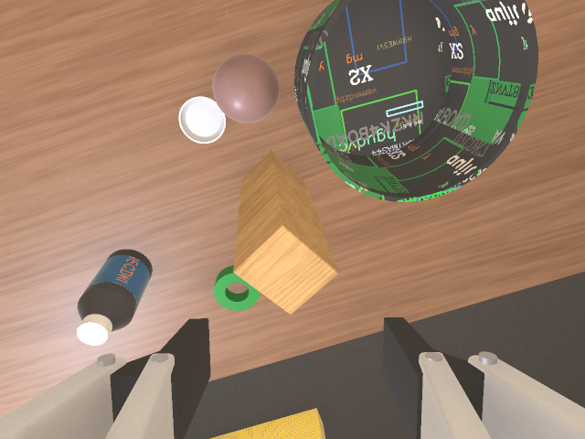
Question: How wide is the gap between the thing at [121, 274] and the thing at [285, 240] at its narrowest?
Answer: 16.4 centimeters.

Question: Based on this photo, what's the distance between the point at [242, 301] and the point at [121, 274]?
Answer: 15.8 centimeters.

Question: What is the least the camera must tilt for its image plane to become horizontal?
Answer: 26 deg.

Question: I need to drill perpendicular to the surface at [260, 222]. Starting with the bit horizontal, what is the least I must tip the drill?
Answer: 0 deg.

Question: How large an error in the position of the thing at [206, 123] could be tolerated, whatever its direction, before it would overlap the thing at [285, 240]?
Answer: 5.3 centimeters.

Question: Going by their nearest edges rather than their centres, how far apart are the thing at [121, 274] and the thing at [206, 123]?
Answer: 16.8 centimeters.

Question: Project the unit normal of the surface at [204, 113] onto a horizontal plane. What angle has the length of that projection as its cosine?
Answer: 90 deg.

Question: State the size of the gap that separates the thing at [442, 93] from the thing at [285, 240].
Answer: 4.4 centimeters.

